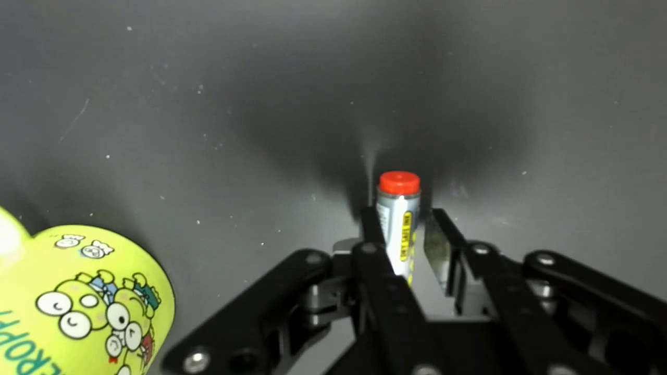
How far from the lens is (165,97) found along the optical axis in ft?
0.546

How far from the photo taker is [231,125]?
171 mm

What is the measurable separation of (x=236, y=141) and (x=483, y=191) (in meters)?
0.119

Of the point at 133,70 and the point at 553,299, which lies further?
the point at 133,70

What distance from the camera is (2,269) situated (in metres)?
0.137

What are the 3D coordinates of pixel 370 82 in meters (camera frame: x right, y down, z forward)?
(0.015, -0.046, 0.165)

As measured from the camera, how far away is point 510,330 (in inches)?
3.26

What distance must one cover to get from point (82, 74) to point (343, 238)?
137 mm

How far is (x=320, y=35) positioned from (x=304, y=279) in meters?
0.102

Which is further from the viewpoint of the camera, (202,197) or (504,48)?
(202,197)

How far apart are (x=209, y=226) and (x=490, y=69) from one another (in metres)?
0.148

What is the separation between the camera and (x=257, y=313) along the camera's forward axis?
0.095m

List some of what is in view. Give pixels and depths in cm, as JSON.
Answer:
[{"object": "marker", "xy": [398, 205], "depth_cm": 16.3}]

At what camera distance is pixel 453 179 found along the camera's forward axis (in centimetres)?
18.1

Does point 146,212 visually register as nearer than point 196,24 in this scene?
No

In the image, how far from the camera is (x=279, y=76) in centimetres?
16.3

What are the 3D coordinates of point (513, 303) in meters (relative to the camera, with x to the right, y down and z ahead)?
(0.043, 0.028, 0.093)

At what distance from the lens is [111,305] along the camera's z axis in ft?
0.518
